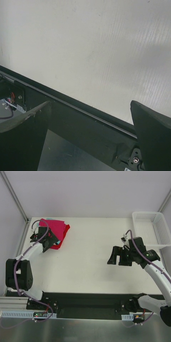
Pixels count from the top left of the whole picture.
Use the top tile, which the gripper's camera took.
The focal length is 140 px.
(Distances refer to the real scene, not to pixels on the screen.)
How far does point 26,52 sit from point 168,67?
408mm

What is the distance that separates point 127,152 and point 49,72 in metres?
0.317

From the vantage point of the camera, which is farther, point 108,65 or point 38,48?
point 38,48

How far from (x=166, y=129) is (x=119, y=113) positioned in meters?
0.272

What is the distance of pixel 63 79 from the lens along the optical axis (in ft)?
1.331

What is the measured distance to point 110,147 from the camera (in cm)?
38.1

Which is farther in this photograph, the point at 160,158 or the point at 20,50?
the point at 20,50

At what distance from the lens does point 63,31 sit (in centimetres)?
35.8

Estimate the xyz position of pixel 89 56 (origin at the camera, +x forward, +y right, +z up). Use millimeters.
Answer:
(340, 9, 70)

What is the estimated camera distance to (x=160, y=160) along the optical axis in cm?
8.4

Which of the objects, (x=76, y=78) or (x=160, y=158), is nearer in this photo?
(x=160, y=158)

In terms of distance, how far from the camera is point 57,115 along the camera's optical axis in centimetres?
46.1

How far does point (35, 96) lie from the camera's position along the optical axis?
0.492 m

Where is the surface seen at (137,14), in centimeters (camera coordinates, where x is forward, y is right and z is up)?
(25.9, 9.9, 13.4)

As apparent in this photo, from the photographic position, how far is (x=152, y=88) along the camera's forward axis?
0.925 ft

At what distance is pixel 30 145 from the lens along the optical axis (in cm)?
10.0

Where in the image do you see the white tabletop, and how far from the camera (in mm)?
[120, 46], 293 mm

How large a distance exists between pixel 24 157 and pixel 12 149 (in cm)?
1.8
